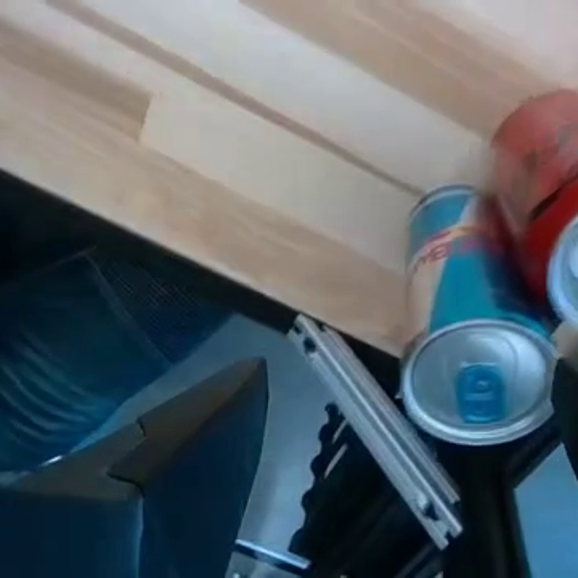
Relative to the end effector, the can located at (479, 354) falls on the right.
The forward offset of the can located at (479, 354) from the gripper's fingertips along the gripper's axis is 5.5 centimeters.
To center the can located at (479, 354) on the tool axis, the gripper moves 2.7 centimeters to the right and 2.3 centimeters down.
